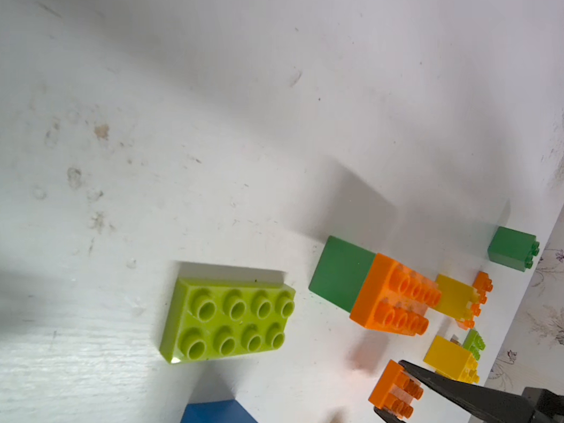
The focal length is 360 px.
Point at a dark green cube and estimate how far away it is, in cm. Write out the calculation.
Location: (345, 262)
Edge pixels: (329, 300), (353, 244)
Size in pixels = √((353 − 329)² + (300 − 244)²) = 61 px
Actual size ≈ 3.1 cm
Distance = focal length × actual size / size in pixels = 360 × 3.1 / 61 = 18.3 cm
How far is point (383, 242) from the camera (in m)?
0.246
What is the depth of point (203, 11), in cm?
11.6
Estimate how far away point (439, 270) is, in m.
0.339
